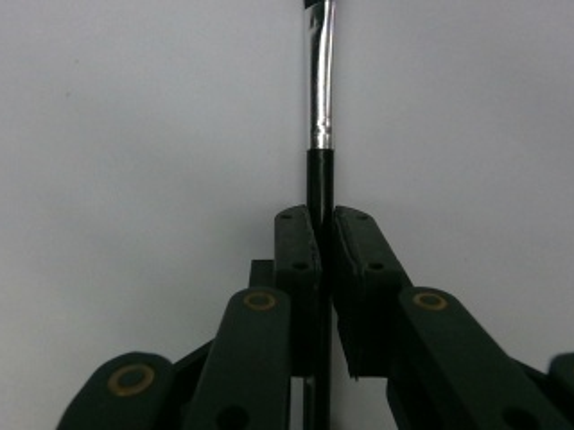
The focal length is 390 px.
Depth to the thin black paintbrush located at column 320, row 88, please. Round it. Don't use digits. eleven centimetres
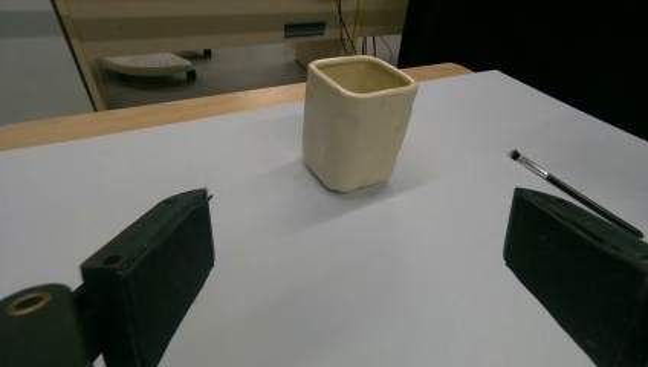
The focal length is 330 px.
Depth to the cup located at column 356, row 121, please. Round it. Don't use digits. twenty-seven centimetres
